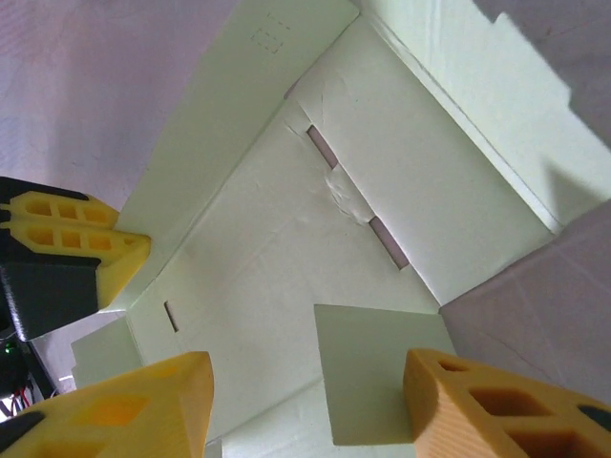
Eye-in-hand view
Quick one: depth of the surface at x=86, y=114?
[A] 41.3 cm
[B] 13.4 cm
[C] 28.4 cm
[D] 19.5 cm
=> C
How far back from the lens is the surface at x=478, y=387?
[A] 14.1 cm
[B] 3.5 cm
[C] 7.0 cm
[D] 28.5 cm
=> C
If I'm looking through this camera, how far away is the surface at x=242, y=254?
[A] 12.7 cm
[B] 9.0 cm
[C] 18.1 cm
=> C
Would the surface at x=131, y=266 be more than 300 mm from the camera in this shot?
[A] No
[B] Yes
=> A
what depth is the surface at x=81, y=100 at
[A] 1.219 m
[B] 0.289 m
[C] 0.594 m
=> B
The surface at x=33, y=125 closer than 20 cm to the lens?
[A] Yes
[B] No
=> B
